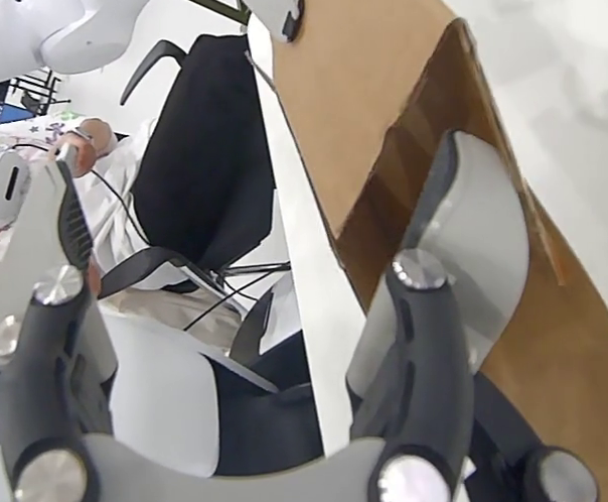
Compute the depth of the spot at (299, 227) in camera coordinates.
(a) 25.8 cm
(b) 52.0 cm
b

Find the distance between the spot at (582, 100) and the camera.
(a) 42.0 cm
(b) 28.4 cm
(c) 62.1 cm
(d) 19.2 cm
b

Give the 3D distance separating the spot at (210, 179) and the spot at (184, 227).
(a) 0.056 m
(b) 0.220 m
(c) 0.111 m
c

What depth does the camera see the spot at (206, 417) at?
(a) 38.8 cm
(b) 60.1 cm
b

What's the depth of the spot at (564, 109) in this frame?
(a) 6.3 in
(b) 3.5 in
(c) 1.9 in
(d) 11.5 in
d

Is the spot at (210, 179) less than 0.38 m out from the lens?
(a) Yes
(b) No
b

